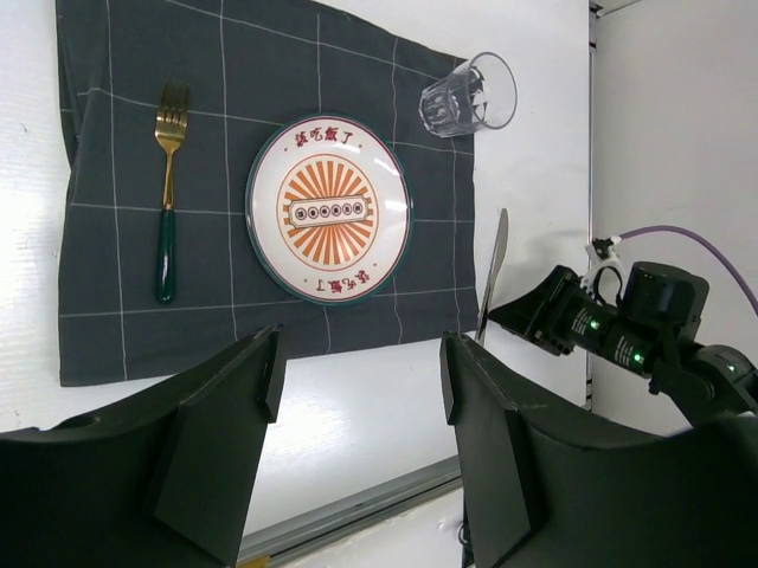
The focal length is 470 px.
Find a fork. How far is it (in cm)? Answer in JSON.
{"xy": [174, 99], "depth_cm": 40.2}
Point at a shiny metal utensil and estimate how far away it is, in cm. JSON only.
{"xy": [501, 241], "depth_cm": 67.0}
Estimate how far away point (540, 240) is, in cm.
72.8
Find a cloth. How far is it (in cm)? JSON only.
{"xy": [264, 64], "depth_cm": 44.8}
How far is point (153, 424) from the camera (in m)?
0.074
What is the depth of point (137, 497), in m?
0.066
